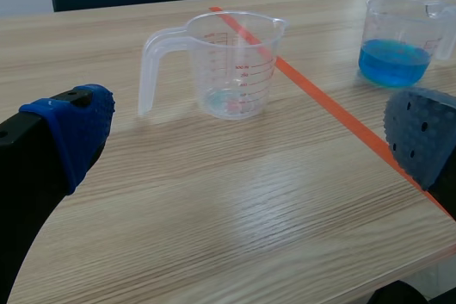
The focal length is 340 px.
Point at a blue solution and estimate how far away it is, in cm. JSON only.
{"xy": [391, 63], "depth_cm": 38.5}
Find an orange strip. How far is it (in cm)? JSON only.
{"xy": [372, 140], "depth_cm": 31.7}
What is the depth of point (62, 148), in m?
0.09
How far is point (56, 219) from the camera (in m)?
0.23
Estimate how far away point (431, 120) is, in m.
0.09
